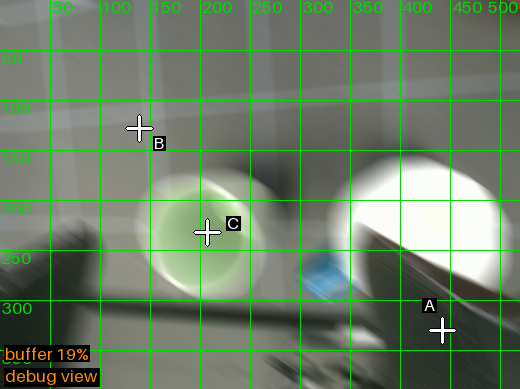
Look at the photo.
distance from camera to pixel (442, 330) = 9.2 centimetres.
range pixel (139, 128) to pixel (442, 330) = 35.2 centimetres.
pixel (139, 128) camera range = 39.7 centimetres.
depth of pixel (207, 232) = 35.5 centimetres.
